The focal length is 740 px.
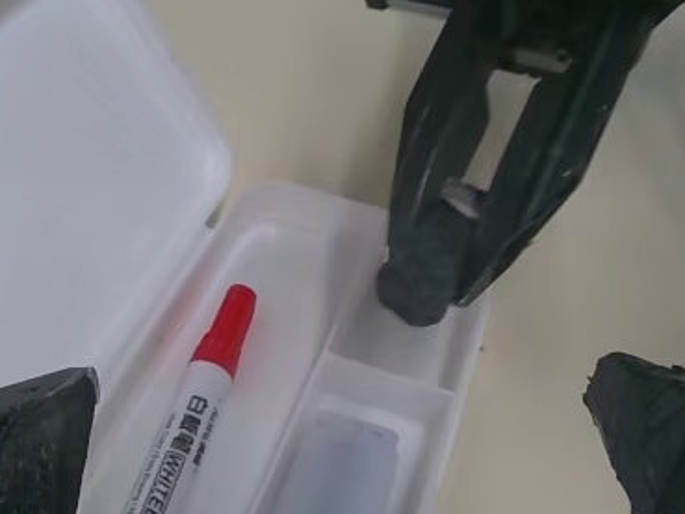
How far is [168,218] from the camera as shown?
22.9 centimetres

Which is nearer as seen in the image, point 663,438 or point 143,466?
point 663,438

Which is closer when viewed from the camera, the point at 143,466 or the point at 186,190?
the point at 143,466

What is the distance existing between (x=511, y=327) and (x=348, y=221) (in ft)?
0.213

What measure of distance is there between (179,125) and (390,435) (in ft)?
0.382

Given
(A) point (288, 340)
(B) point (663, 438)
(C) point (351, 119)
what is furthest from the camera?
(C) point (351, 119)

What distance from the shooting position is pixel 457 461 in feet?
0.637

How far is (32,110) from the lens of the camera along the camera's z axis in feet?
0.608

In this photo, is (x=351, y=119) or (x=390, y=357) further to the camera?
(x=351, y=119)

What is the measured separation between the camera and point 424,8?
196mm

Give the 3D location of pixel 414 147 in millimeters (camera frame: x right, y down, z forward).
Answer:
(16, -24, 168)

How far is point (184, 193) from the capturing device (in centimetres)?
23.5

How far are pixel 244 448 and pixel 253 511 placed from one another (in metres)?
0.018

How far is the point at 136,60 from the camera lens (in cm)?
21.7

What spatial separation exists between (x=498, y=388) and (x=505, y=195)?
0.072 metres

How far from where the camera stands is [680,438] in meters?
0.083

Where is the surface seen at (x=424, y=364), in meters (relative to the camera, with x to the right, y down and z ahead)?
(0.023, 0.032, 0.213)

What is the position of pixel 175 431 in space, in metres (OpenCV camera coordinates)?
(-0.043, 0.045, 0.185)

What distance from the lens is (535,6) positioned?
174mm

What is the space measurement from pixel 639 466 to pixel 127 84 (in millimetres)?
176

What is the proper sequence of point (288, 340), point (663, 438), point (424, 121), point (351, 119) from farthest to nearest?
point (351, 119) → point (288, 340) → point (424, 121) → point (663, 438)

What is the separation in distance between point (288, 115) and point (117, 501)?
0.550ft

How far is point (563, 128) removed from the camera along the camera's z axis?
159mm
